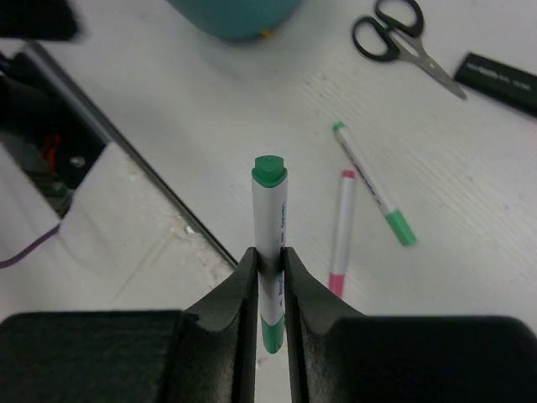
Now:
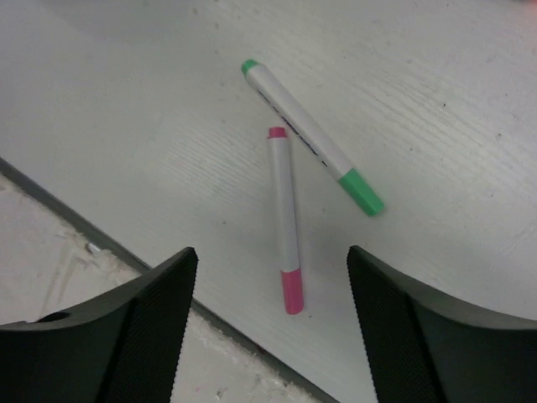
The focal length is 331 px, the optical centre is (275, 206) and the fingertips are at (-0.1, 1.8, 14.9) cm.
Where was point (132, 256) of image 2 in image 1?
[217, 242]
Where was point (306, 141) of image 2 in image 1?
[369, 184]
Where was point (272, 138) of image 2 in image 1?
[344, 178]
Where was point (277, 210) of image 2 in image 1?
[336, 228]
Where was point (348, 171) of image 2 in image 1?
[394, 211]
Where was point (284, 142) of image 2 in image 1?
[352, 181]
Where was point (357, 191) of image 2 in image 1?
[399, 225]
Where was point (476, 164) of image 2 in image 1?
[487, 224]
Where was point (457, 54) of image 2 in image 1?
[485, 147]
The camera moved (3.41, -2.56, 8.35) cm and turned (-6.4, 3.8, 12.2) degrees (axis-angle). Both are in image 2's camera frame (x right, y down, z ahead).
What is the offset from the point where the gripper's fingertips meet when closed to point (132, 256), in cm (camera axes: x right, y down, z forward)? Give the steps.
In image 1: (217, 242)
Lens distortion: small
Corrected for the turn = (217, 242) rotated by (6.4, -3.8, -12.2) degrees = (200, 219)
Disparity in x = 200 - 132 = 68 px
Pixels from centre = 200 - 275 = -75 px
Depth = (focal length · move right - pixels from centre · move ahead) / disparity = (331 · 3.41 - (-75) · 8.35) / 68 = (1128.71 - (-626.25)) / 68 = 1754.96 / 68 = 25.8 cm
Right of the camera = (x - centre x) · depth / focal length = (132 - 275) · 25.8 / 331 = -11.1 cm
Down from the camera = (y - centre y) · depth / focal length = (256 - 206) · 25.8 / 331 = 3.9 cm
Offset = (right, down, depth) - fingertips = (-11.1, 3.9, 25.8) - (-0.1, 1.8, 14.9) = (-11.0, 2.1, 10.9) cm
Between the fingers? no
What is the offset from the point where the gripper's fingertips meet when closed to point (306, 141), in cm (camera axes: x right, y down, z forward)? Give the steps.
In image 1: (369, 184)
Lens distortion: small
Corrected for the turn = (369, 184) rotated by (6.4, -3.8, -12.2) degrees = (337, 130)
Disparity in x = 337 - 306 = 31 px
Pixels from centre = 337 - 275 = 62 px
Depth = (focal length · move right - pixels from centre · move ahead) / disparity = (331 · 3.41 - 62 · 8.35) / 31 = (1128.71 - 517.7) / 31 = 611.01 / 31 = 19.7 cm
Right of the camera = (x - centre x) · depth / focal length = (306 - 275) · 19.7 / 331 = 1.8 cm
Down from the camera = (y - centre y) · depth / focal length = (141 - 206) · 19.7 / 331 = -3.9 cm
Offset = (right, down, depth) - fingertips = (1.8, -3.9, 19.7) - (-0.1, 1.8, 14.9) = (1.9, -5.7, 4.8) cm
Between the fingers? no
